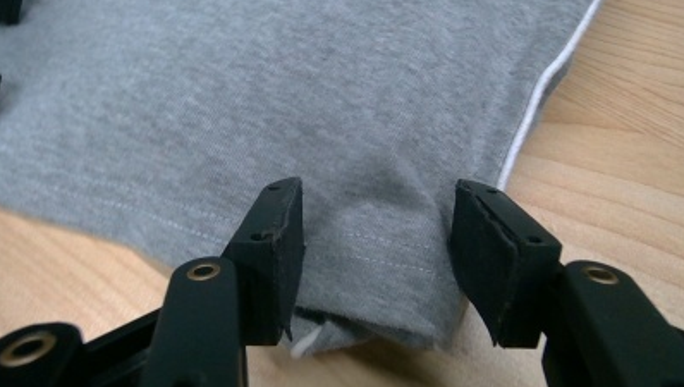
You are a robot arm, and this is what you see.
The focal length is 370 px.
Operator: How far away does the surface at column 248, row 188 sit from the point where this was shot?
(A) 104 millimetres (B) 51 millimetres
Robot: A
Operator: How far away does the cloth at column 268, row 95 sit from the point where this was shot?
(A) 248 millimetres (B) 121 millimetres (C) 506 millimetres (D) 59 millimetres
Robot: B
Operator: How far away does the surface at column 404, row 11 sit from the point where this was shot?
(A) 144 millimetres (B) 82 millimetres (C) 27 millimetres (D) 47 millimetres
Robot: A
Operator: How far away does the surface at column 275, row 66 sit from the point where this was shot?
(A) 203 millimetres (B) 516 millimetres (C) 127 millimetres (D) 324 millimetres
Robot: C
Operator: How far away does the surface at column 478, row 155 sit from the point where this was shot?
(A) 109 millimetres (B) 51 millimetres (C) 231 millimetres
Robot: A
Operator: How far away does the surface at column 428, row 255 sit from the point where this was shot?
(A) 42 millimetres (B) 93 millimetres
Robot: B
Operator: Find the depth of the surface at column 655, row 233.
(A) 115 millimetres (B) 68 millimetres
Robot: A
